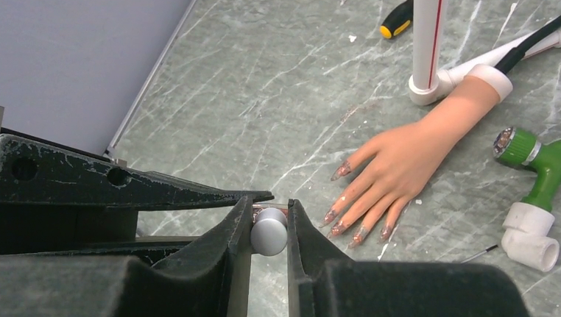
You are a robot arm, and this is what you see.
From the viewpoint of this photo, the spot at (97, 239) is 14.7 centimetres away.
The actual distance between the spot at (131, 39) and the spot at (117, 66) is close to 5.8 centimetres.
The z-distance from the camera to the spot at (447, 76) is 38.5 centimetres.
The distance between the camera and the spot at (131, 39) comes out to 61.3 centimetres.
The 3D distance between the spot at (97, 239) and the spot at (76, 170) comes to 4.5 centimetres.
Out of the spot at (117, 66) and the spot at (487, 53), the one further from the camera is the spot at (117, 66).
